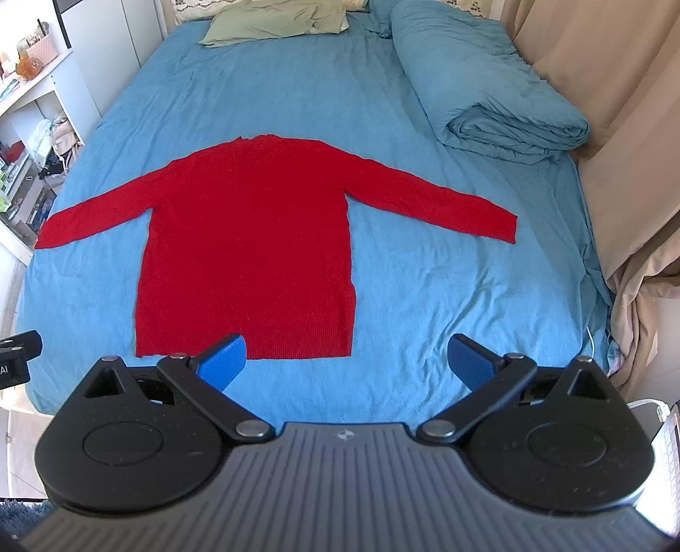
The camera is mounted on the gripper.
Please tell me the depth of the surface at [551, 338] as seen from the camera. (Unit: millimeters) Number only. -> 511
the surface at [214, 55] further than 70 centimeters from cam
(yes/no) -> yes
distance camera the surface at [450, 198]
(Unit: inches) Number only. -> 25
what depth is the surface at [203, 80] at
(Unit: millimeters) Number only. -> 901
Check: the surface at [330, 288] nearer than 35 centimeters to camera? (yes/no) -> no
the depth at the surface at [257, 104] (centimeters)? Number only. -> 81
